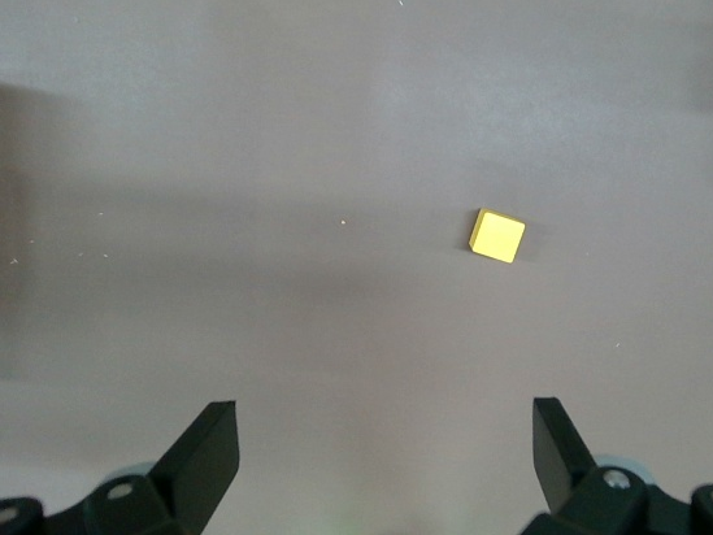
the yellow block distance (gripper tips):
44.5 cm
